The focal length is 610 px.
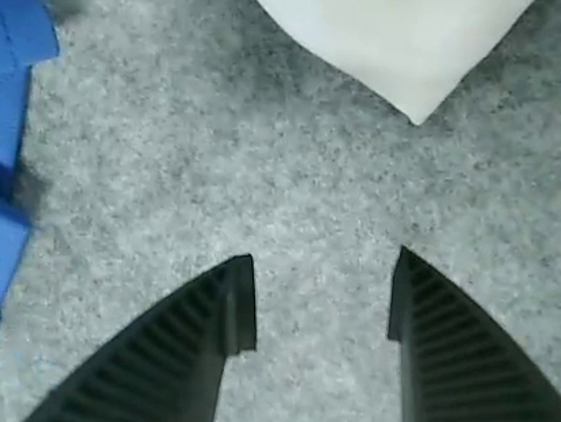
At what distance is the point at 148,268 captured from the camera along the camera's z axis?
178mm

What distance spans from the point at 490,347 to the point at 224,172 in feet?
0.289

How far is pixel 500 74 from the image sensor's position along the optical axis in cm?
15.0

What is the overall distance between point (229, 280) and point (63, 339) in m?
0.091

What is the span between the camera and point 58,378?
0.195m

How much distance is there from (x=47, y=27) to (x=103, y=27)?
0.021 m

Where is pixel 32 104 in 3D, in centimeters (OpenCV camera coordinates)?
(-6.6, -2.9, 16.5)

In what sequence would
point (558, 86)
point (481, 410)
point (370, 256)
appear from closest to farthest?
point (481, 410), point (558, 86), point (370, 256)

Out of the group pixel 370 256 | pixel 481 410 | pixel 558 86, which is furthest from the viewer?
pixel 370 256

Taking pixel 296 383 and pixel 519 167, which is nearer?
pixel 519 167

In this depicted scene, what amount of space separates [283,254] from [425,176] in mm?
44

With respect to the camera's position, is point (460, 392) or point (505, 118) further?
point (505, 118)

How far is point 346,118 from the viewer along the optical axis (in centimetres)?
15.8

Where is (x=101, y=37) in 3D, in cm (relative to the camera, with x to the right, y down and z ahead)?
(-4.6, -4.4, 15.6)

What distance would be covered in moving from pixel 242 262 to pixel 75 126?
0.231 feet

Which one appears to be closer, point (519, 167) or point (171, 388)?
point (171, 388)

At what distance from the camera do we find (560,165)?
0.156 m

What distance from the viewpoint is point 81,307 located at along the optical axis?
185mm

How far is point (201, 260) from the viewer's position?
17.6cm

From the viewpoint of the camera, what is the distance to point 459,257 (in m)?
0.167

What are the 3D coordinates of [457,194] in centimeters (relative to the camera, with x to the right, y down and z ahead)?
(4.7, -0.4, 16.2)

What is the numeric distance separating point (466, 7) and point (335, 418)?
0.121m

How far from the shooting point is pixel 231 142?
163 mm
